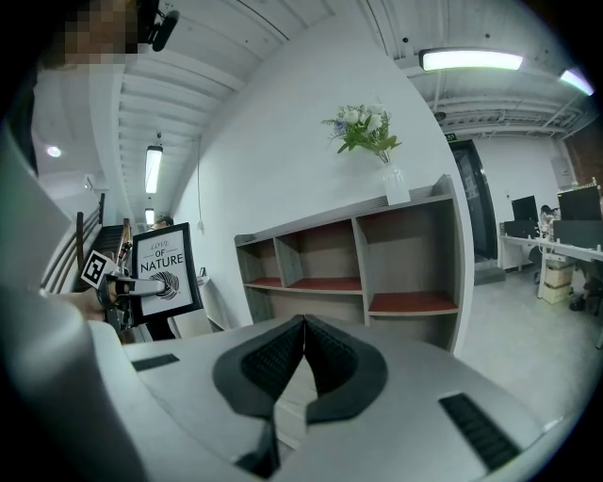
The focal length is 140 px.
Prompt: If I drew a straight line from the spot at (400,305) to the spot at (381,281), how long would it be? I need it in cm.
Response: Roughly 12.1 cm in a straight line.

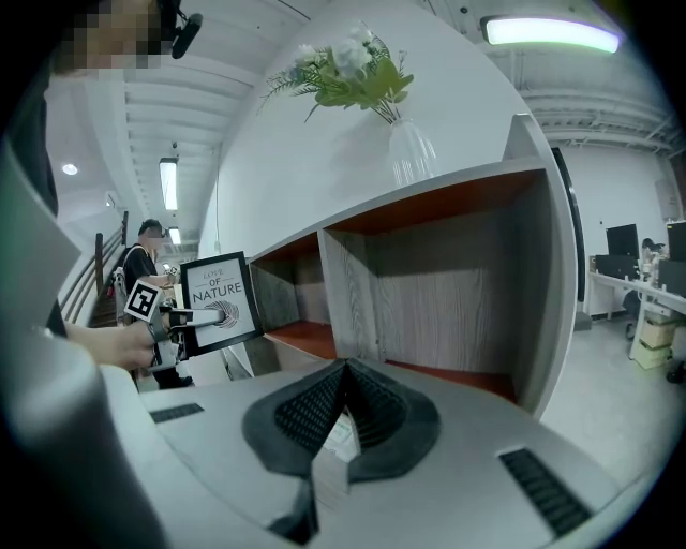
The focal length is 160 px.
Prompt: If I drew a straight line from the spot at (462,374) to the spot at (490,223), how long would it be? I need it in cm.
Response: Roughly 25.3 cm in a straight line.

